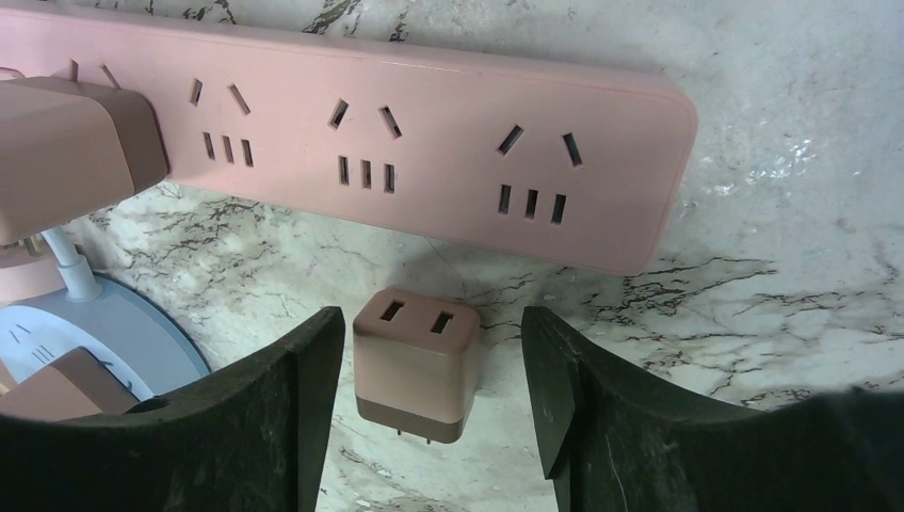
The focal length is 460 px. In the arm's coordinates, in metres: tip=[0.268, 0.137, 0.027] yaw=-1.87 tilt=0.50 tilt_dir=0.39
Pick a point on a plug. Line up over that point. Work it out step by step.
Plug: pixel (416, 330)
Going straight down, the gripper lands at: (443, 300)
Offset right in the image ≈ -0.005 m
Offset up in the image ≈ -0.005 m
Image right, in the arm's axes = (cos(yaw), sin(yaw)) = (cos(-1.87), sin(-1.87)) = (-0.295, -0.956)
Image up, in the arm's axes = (-sin(yaw), cos(yaw)) = (0.956, -0.295)
Move = offset right * image right + offset up * image up = -0.005 * (-0.295, -0.956) + (-0.005) * (0.956, -0.295) = (-0.003, 0.006) m
Target = tip + move = (0.268, 0.137) + (-0.003, 0.006) = (0.265, 0.143) m
Length of the move = sqrt((-0.003)^2 + 0.006^2) = 0.007 m
Lined up before moving (within 0.02 m)? 0.007 < 0.02, so yes
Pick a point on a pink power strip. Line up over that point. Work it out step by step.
Pink power strip: pixel (503, 154)
Going straight down, the gripper lands at: (443, 300)
Offset right in the image ≈ 0.024 m
Offset up in the image ≈ 0.059 m
Image right, in the arm's axes = (cos(yaw), sin(yaw)) = (cos(-1.87), sin(-1.87)) = (-0.295, -0.956)
Image up, in the arm's axes = (-sin(yaw), cos(yaw)) = (0.956, -0.295)
Move = offset right * image right + offset up * image up = 0.024 * (-0.295, -0.956) + 0.059 * (0.956, -0.295) = (0.049, -0.040) m
Target = tip + move = (0.268, 0.137) + (0.049, -0.040) = (0.317, 0.097) m
Length of the move = sqrt(0.049^2 + (-0.040)^2) = 0.063 m
Lined up before moving (within 0.02 m)? 0.063 >= 0.02, so no
